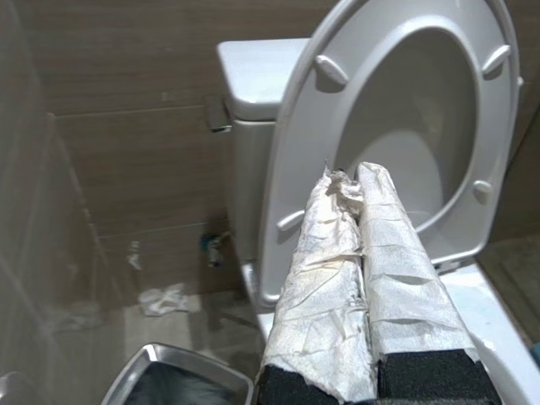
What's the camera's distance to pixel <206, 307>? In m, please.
about 1.257 meters
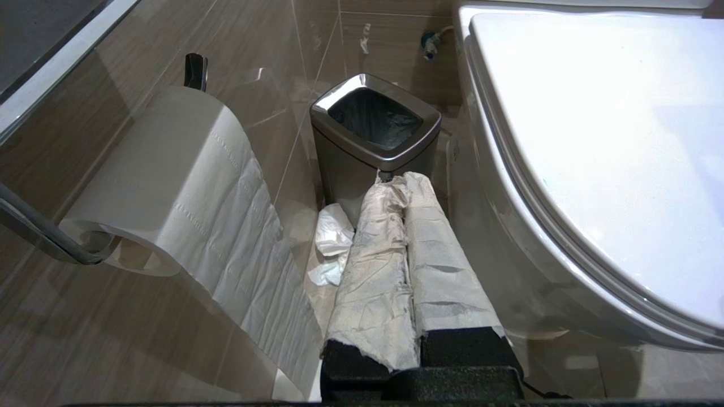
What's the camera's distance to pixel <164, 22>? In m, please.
about 0.305 meters
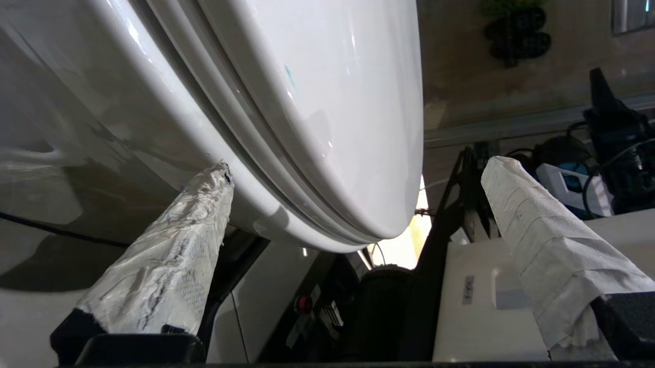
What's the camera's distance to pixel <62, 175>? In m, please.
about 0.431 meters
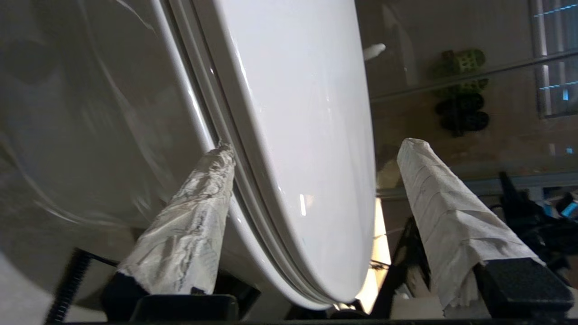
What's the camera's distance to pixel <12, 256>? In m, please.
about 0.425 meters
